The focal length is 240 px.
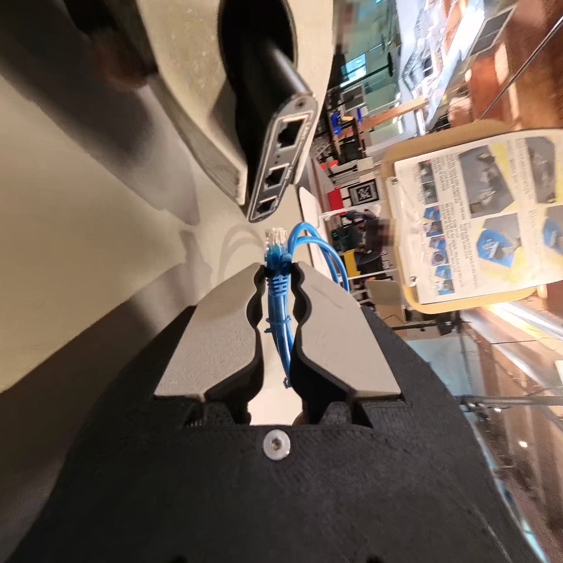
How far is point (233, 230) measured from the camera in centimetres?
20.1

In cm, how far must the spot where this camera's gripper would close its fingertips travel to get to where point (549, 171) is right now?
61.8

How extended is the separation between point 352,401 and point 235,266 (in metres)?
0.148

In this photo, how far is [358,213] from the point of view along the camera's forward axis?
2204 millimetres

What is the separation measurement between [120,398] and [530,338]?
5193 millimetres

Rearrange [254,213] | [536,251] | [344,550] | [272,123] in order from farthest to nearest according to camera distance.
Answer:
[536,251]
[254,213]
[272,123]
[344,550]

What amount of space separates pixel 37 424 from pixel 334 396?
9.3 cm

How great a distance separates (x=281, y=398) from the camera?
0.226 meters

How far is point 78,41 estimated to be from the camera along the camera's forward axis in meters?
0.109

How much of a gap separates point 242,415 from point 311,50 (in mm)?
199

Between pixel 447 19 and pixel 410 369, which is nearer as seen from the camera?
pixel 410 369

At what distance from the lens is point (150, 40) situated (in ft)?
0.223

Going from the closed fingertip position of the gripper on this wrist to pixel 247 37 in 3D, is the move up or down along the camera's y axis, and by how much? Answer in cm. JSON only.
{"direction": "up", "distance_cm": 7.6}

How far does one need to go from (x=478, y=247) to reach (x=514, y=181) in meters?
0.133

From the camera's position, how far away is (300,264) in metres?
0.122

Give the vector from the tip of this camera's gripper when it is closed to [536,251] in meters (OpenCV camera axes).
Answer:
(0.469, -0.047, 0.289)

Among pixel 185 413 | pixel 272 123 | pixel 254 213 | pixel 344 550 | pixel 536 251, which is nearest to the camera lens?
pixel 344 550

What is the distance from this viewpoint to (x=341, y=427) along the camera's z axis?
53mm

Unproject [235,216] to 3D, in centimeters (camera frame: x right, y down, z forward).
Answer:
(-4.0, -5.7, 20.8)

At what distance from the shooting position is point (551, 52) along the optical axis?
9.984ft

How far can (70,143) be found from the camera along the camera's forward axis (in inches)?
3.86

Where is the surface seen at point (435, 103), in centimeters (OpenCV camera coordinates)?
(318.7, -368.4, 488.5)

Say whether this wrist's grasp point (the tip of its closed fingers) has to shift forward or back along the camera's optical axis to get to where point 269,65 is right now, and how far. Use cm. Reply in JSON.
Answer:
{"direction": "back", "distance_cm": 6.6}

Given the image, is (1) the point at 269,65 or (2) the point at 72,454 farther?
(1) the point at 269,65

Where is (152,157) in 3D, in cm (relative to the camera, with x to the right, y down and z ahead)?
(-7.4, -7.1, 13.6)

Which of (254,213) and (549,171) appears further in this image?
(549,171)

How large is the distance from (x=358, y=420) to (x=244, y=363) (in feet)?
0.115
